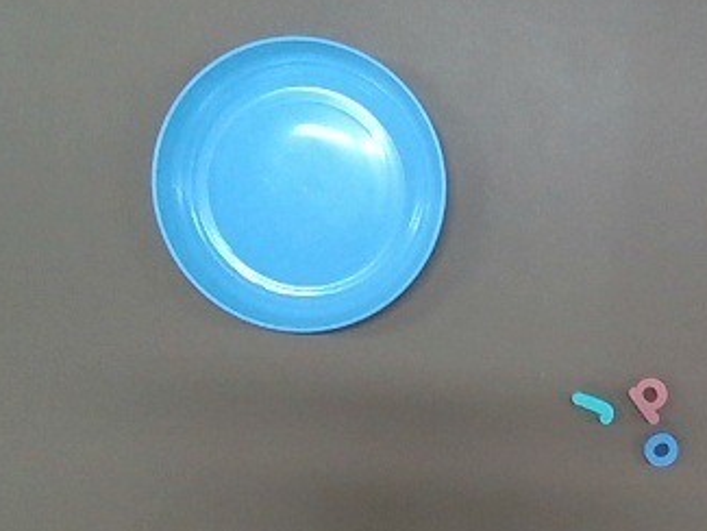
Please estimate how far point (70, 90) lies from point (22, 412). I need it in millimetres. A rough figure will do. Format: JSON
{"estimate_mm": 235}

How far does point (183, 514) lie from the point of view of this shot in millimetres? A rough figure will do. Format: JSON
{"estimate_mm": 643}

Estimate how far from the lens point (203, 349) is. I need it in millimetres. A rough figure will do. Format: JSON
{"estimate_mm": 632}

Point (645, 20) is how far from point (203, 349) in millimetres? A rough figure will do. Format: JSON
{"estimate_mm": 392}

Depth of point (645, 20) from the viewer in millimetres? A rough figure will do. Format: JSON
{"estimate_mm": 574}

